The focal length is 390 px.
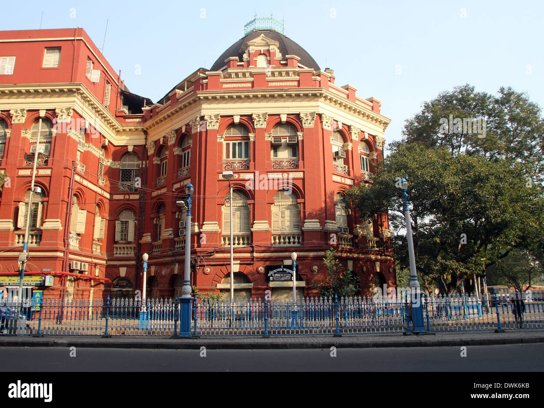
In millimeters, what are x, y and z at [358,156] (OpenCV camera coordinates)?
(5903, -3264, 26809)

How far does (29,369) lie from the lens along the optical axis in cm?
811

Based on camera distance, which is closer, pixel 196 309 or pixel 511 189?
pixel 196 309

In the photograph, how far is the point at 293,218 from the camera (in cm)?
2395

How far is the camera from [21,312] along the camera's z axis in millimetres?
14899

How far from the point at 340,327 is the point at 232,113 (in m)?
15.3

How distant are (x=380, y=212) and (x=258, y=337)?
11.8 m

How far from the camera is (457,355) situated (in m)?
10.4

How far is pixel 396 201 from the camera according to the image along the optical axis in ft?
70.8

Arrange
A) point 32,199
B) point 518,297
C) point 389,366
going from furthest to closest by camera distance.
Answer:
1. point 32,199
2. point 518,297
3. point 389,366

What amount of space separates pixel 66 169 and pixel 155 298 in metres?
9.72

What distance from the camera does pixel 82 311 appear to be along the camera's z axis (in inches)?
648

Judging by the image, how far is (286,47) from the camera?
2953cm

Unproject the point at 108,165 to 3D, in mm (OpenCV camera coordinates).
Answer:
(-11874, -2827, 28521)

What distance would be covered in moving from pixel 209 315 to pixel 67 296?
11812 mm

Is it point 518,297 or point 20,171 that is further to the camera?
point 20,171

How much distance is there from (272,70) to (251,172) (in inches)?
268

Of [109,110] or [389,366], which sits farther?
[109,110]

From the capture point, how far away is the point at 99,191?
88.8ft

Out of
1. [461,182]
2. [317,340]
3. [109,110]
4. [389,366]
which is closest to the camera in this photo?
[389,366]

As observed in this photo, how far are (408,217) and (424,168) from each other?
5410 mm

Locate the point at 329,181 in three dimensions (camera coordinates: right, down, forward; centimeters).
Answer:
(357, -141, 2440)

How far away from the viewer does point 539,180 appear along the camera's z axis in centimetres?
2679
